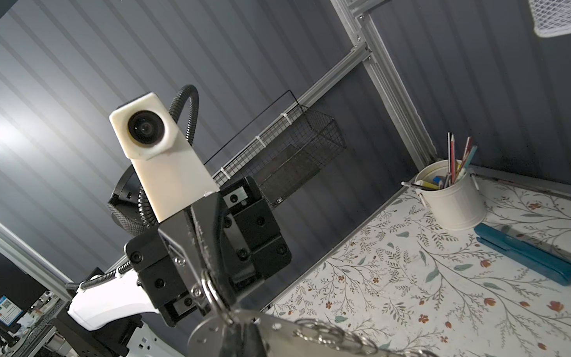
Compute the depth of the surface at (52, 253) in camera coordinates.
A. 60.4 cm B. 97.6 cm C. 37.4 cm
A. 60.4 cm
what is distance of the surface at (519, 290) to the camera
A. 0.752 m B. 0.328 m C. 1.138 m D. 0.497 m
D. 0.497 m
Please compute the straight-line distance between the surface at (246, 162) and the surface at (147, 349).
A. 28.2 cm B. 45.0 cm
B. 45.0 cm
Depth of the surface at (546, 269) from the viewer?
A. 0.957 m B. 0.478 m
B. 0.478 m
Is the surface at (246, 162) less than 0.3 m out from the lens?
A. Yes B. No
B. No
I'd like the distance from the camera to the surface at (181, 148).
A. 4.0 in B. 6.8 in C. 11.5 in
B. 6.8 in
